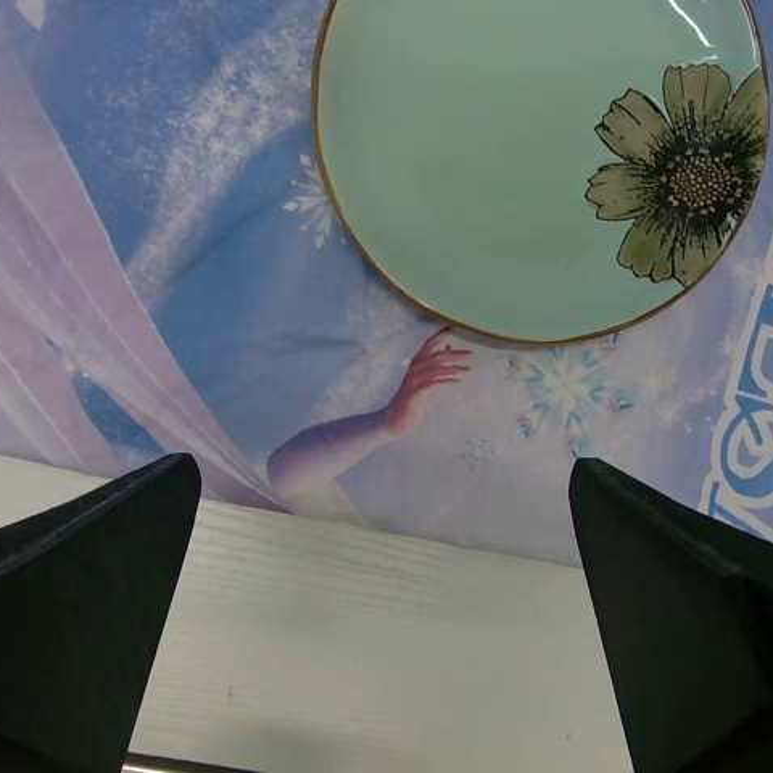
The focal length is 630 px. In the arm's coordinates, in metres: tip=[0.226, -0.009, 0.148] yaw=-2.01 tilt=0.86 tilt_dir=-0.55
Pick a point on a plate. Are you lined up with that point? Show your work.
Plate: at (512, 161)
Where the gripper would land if lowered straight down: (357, 424)
Error right in the image ≈ 0.067 m
Error up in the image ≈ 0.116 m
Image right, in the arm's axes = (cos(yaw), sin(yaw)) = (cos(-2.01), sin(-2.01)) = (-0.425, -0.905)
Image up, in the arm's axes = (-sin(yaw), cos(yaw)) = (0.905, -0.425)
Move = error right × image right + error up × image up = 0.067 × (-0.425, -0.905) + 0.116 × (0.905, -0.425) = (0.077, -0.110) m
Goal = tip + move = (0.226, -0.009) + (0.077, -0.110) = (0.303, -0.119) m
Length of the move = √(0.077² + (-0.110)²) = 0.134 m
Lined up (within 0.02 m)? 0.134 ≥ 0.02, so no
